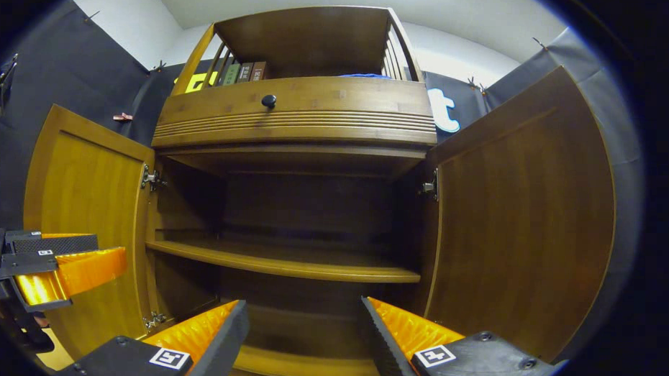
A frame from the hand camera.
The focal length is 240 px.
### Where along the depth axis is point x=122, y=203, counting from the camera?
Seen from the camera, point x=122, y=203 lies at a depth of 0.282 metres.

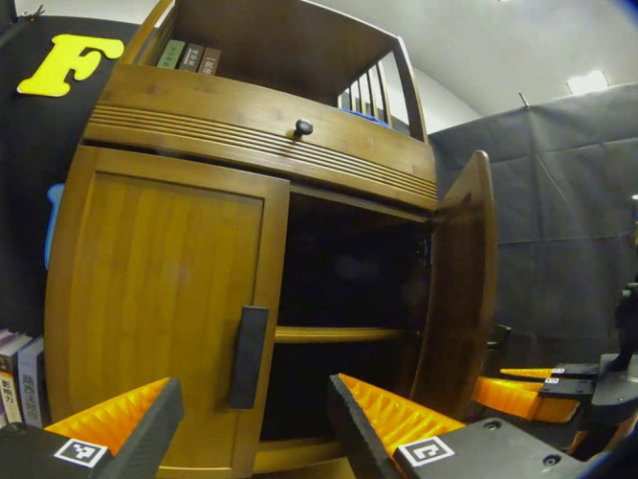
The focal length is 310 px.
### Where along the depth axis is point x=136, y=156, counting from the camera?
Seen from the camera, point x=136, y=156 lies at a depth of 0.304 metres.

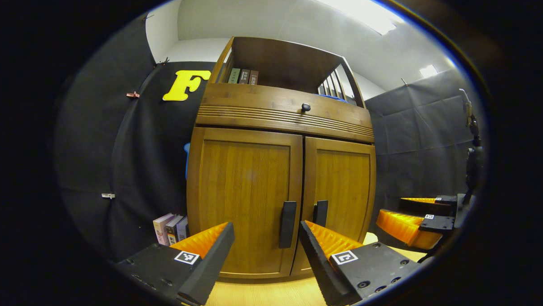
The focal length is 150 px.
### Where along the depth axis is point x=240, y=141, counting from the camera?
Seen from the camera, point x=240, y=141 lies at a depth of 0.337 metres.

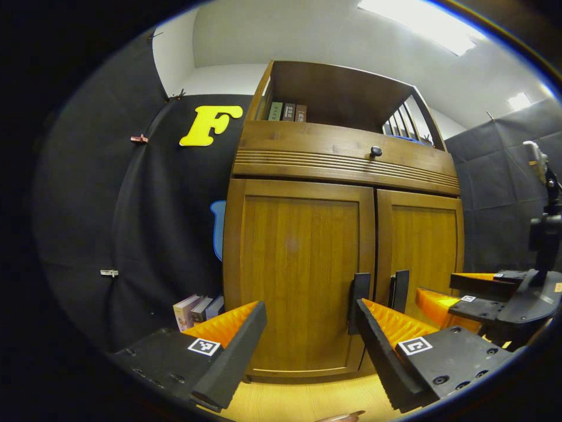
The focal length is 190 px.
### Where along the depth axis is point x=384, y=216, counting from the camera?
Seen from the camera, point x=384, y=216 lies at a depth of 0.328 metres.

